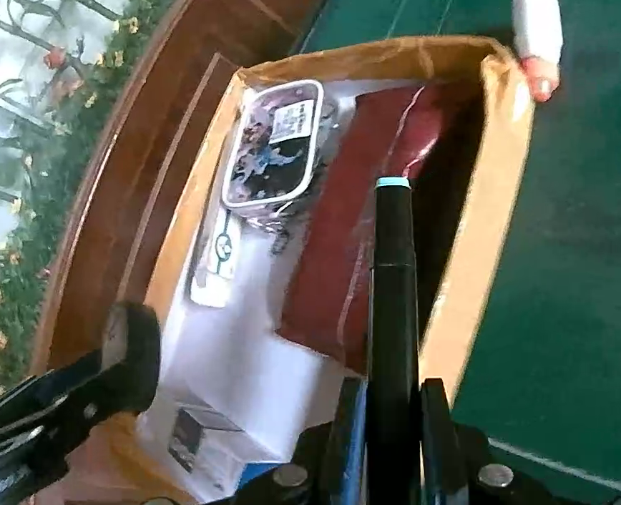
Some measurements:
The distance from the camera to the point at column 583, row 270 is 6.7 inches.
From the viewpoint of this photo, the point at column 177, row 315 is 13.0 inches away.
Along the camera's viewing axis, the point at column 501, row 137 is 7.2 inches out.
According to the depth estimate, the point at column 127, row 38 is 34.9 inches from the camera.
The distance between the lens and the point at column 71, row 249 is 33.0 inches.
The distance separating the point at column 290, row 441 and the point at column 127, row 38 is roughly 38.7 inches.
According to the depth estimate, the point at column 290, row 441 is 9.4 inches from the camera.
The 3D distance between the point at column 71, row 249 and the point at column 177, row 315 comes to 25.6 inches.
